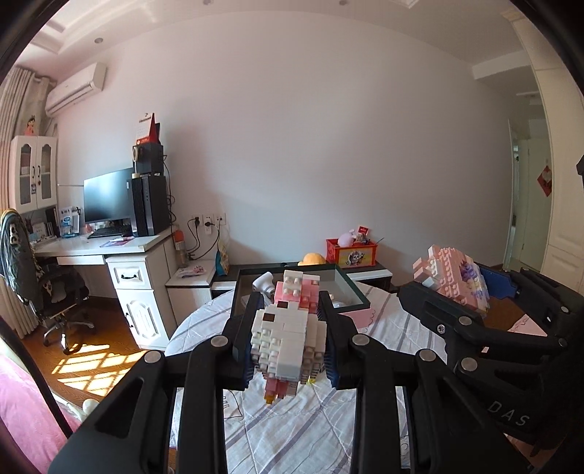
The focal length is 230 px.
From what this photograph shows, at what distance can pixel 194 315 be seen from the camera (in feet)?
1.579

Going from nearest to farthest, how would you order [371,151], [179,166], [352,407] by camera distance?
1. [352,407]
2. [179,166]
3. [371,151]

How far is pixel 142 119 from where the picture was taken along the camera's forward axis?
110.0 cm

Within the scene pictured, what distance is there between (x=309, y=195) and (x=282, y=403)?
1.463 m

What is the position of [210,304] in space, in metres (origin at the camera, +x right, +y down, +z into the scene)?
(-0.195, 0.164, 0.536)

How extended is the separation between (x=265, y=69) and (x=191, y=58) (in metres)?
0.629

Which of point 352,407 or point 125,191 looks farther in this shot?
point 125,191

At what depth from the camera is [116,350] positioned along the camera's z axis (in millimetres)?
1094

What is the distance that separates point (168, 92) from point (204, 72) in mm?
320

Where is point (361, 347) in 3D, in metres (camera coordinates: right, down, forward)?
(0.027, 0.039, 0.073)

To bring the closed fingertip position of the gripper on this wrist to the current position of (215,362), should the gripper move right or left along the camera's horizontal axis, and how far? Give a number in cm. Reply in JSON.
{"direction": "left", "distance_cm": 2.4}

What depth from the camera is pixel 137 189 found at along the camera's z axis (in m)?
1.110

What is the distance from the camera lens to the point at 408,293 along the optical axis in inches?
4.35

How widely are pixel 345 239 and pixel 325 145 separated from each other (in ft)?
2.287

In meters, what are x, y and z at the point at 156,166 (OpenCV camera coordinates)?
(-0.853, -0.483, 1.238)

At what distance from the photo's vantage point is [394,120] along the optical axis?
5.040 ft

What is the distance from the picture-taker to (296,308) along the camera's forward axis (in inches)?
3.21

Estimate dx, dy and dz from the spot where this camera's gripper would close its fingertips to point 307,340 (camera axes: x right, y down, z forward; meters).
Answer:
(0.008, 0.000, -0.057)

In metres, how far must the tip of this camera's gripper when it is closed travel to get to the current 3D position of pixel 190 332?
0.384

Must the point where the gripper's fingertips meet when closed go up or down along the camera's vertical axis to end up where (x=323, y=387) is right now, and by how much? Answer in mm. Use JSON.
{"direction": "down", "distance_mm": 191}

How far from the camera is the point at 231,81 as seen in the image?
1.333 meters

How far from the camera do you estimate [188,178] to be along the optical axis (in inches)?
57.55

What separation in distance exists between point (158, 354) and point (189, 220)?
162.0 cm

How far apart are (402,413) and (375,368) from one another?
281mm

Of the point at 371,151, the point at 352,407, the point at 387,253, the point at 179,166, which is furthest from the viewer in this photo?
the point at 387,253

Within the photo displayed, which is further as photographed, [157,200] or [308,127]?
[308,127]

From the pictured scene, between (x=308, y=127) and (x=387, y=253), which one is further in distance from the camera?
(x=387, y=253)
